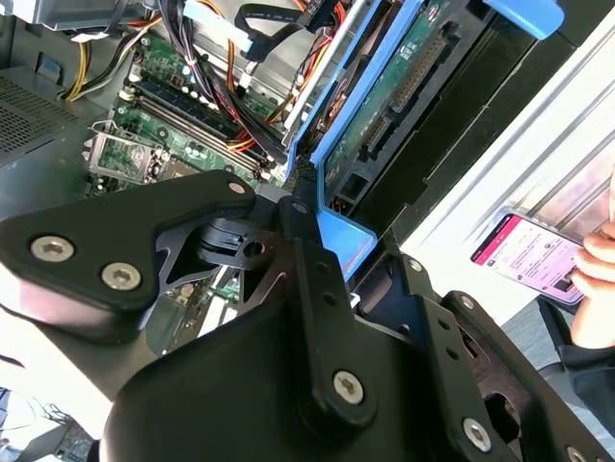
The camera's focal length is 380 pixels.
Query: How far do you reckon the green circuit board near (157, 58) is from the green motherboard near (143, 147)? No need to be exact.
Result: Estimated: 9 centimeters.
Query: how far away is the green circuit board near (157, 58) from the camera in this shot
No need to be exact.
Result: It's 35 centimeters away.
